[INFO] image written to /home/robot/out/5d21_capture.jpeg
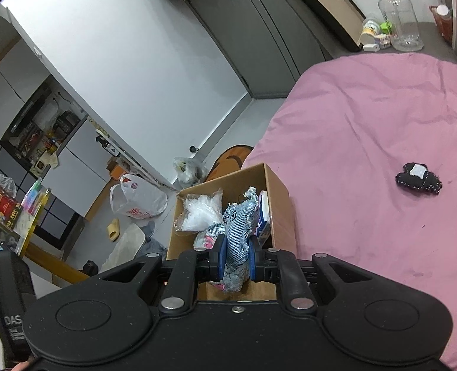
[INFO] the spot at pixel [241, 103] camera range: 158 cm
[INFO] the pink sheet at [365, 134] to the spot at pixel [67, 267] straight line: 112 cm
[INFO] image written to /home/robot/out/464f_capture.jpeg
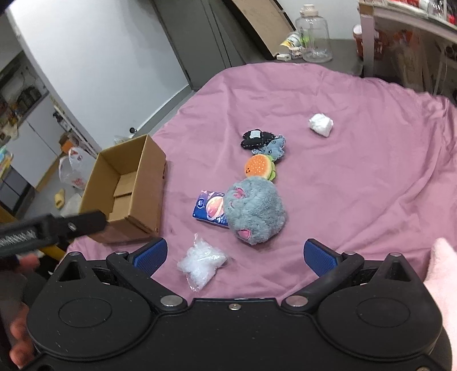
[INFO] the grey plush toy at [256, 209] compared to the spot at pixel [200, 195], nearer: the grey plush toy at [256, 209]
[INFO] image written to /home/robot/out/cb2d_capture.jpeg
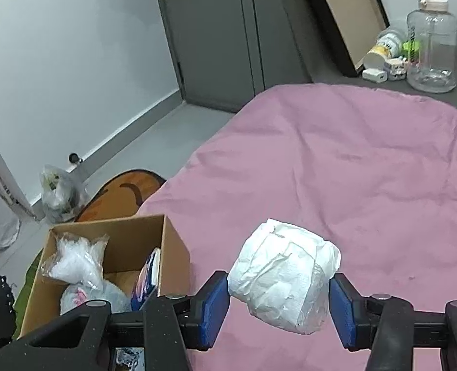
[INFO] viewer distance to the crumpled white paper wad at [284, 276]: 13 cm
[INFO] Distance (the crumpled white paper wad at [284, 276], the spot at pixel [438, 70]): 74 cm
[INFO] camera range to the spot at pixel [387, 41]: 81 cm
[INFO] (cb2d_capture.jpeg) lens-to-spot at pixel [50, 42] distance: 116 cm
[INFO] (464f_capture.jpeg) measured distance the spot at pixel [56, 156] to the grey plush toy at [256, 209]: 259 cm
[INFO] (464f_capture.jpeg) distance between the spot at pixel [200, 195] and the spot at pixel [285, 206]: 15 cm
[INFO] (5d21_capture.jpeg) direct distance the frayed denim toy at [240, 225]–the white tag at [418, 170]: 26 cm
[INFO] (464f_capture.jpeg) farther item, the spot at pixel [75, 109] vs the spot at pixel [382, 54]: the spot at pixel [75, 109]
